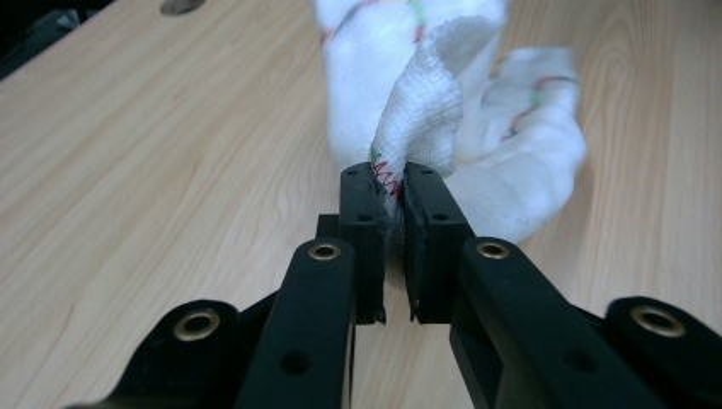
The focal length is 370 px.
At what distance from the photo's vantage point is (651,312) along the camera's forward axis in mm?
62

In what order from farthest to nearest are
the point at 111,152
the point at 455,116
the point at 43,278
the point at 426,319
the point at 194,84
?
the point at 194,84
the point at 111,152
the point at 43,278
the point at 455,116
the point at 426,319

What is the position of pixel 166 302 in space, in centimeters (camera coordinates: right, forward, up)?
(-10.4, 19.7, -5.2)

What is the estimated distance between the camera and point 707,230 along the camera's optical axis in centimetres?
18.6

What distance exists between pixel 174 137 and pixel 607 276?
0.284m

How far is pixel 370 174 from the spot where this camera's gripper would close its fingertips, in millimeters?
7

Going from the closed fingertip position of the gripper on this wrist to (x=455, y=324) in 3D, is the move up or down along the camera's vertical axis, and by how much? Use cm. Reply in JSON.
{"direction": "down", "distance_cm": 3.2}

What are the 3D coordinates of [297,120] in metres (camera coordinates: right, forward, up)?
(-0.046, 0.264, 0.060)

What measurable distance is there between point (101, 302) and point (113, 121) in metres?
0.154

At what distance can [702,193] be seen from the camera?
19.8 centimetres

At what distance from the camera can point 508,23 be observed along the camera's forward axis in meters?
0.300

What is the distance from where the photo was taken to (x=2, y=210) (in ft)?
0.809

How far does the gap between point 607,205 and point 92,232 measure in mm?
303

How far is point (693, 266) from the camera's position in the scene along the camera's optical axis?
177 mm

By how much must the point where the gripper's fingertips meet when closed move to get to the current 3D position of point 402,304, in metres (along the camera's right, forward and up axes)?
(0.016, 0.075, -0.054)

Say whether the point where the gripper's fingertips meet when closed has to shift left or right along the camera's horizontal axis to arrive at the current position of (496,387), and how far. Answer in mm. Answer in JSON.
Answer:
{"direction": "right", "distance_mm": 20}

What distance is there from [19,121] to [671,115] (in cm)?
47.8

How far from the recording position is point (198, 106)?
0.285 metres

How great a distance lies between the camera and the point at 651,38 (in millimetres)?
271

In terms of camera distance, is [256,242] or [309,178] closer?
[256,242]

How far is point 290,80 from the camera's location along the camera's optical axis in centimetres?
28.9

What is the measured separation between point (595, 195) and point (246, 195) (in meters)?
0.204

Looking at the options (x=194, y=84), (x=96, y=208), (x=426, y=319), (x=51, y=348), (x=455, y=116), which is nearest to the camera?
(x=426, y=319)

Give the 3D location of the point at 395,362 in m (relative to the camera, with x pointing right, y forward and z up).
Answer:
(0.016, 0.168, -0.072)

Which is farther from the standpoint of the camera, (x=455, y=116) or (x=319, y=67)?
(x=319, y=67)

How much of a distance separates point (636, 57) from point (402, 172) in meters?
0.254

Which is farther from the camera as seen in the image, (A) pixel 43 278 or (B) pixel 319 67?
(B) pixel 319 67
